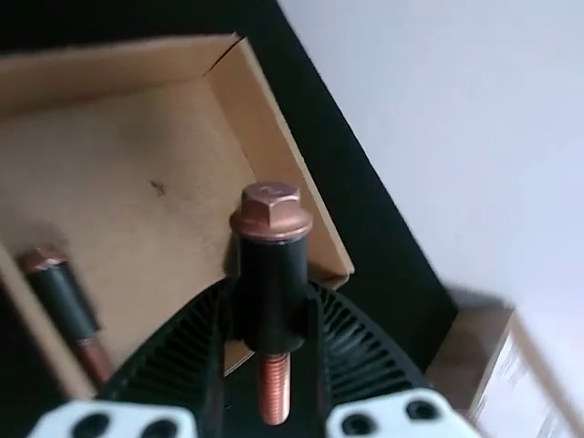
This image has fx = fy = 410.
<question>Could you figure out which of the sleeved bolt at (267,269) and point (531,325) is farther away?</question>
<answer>Probably point (531,325).</answer>
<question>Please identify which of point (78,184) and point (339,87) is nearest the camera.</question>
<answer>Point (78,184) is the nearer one.</answer>
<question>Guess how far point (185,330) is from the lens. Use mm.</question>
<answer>103 mm from the camera.</answer>
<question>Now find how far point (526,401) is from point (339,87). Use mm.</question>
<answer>Somewhere around 318 mm.</answer>
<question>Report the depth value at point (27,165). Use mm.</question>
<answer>Roughly 215 mm.</answer>
